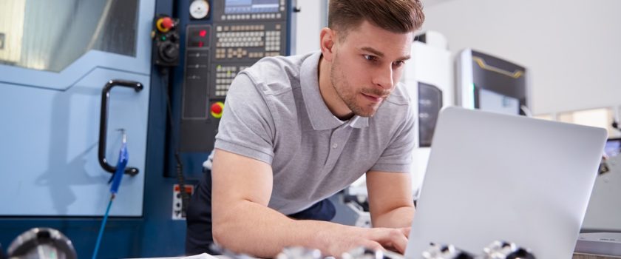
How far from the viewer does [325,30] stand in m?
1.26

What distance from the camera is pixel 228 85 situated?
1926 mm

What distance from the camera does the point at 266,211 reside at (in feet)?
3.16

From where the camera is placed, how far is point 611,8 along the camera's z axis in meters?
3.84

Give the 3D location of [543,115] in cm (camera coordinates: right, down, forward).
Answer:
(202, -12, 421)

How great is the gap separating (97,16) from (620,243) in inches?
70.5

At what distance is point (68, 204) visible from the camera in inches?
68.1

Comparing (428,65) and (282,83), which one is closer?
(282,83)

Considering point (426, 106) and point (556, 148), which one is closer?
point (556, 148)

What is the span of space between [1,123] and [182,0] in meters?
0.83

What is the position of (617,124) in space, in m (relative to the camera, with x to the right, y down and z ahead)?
(1.47, -0.02, 2.33)

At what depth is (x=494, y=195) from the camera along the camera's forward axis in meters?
0.70

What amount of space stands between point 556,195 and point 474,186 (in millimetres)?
186

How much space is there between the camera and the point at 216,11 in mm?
1995

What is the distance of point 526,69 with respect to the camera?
309cm

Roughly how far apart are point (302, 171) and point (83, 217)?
37.5 inches

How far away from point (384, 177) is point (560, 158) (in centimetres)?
62

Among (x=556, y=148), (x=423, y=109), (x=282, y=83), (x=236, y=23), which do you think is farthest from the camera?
(x=423, y=109)

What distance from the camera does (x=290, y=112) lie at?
1.20 m

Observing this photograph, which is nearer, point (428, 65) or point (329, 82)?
point (329, 82)

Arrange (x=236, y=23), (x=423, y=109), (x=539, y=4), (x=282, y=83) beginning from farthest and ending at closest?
1. (x=539, y=4)
2. (x=423, y=109)
3. (x=236, y=23)
4. (x=282, y=83)

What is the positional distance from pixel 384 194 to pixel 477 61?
169 centimetres

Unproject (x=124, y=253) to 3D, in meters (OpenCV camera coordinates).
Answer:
(-0.70, 0.46, 1.83)
